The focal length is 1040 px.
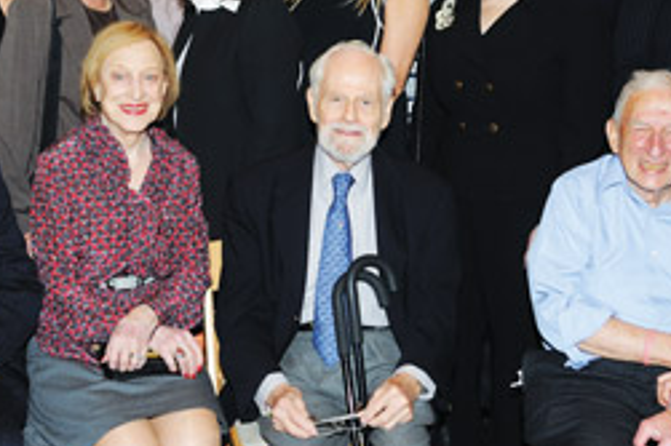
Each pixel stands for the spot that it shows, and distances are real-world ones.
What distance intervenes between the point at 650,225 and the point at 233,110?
134cm

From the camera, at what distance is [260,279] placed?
319 cm

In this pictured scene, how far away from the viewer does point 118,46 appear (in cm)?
300

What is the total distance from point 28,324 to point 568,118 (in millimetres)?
1827

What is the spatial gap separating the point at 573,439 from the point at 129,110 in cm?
154

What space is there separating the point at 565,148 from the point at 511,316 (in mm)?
600

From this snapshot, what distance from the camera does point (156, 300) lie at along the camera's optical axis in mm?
3173

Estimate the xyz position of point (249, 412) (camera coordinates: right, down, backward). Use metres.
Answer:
(-0.26, 0.57, -3.17)

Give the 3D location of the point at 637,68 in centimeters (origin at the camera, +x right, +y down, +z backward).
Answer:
(104, -54, -374)

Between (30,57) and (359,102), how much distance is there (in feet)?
3.84

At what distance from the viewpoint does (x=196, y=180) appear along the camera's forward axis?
127 inches

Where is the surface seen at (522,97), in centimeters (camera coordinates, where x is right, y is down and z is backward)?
(59, -41, -343)

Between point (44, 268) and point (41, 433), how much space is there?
0.49 meters

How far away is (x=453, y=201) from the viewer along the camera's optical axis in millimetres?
3199

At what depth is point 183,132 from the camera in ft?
11.6

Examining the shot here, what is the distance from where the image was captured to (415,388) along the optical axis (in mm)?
3016

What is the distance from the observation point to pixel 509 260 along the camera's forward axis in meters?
3.58

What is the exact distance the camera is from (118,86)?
3008mm
